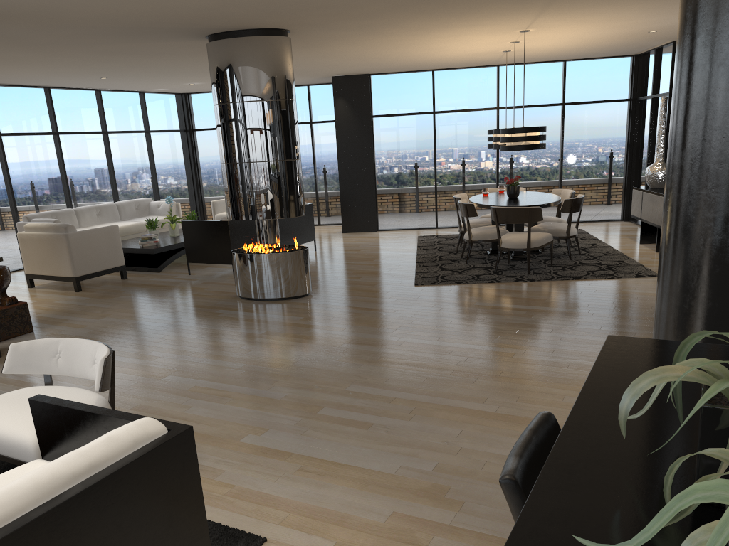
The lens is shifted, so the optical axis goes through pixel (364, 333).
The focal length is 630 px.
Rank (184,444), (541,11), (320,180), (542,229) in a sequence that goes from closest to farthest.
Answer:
(184,444), (541,11), (542,229), (320,180)

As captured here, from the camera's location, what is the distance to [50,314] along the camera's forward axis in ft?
22.7

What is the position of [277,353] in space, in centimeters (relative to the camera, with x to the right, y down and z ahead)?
(-72, 17, 517)

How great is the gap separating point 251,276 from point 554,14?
4112 mm

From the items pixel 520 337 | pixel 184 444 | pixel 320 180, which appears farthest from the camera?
pixel 320 180

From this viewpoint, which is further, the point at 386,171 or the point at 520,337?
the point at 386,171

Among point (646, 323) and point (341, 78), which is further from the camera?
point (341, 78)

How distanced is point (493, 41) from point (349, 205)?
4.31 metres

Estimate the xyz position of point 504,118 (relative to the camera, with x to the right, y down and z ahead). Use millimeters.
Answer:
(2436, -3745, 10943)

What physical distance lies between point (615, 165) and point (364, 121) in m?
4.45

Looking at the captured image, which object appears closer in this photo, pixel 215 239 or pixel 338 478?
pixel 338 478

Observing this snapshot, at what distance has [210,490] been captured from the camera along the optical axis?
10.4 ft

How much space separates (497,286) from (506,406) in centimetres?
325

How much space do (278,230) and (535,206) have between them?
3.12 metres

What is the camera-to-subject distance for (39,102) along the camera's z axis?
9.91m

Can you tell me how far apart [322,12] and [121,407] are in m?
3.79

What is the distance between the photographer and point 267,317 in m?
6.28

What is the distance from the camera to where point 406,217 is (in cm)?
1164

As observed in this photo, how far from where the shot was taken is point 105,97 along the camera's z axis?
10971 millimetres

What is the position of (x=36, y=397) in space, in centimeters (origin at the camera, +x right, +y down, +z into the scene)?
(-128, 25, 246)

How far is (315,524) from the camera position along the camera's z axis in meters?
2.82

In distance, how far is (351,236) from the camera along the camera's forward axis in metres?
11.3

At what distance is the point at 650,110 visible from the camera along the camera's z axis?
9887 millimetres
